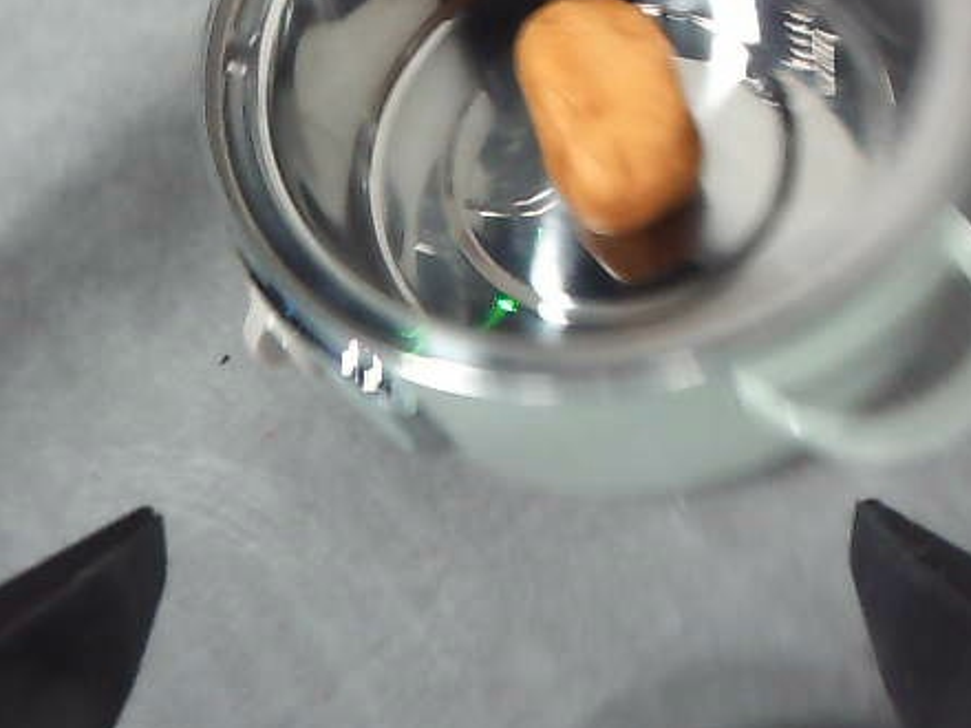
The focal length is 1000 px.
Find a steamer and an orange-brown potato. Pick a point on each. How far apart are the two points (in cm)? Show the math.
Steamer: at (667, 411), depth ≈ 25.7 cm
Orange-brown potato: at (605, 111), depth ≈ 31.8 cm
Difference across the image ≈ 8.9 cm
Depth difference = 31.8 - 25.7 = 6.1 cm
Straight-line distance = √(difference across the image² + depth difference²) = √(8.9² + 6.1²) = 10.8 cm
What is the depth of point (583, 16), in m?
0.335
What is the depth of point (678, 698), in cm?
33.9
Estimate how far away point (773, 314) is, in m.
0.245
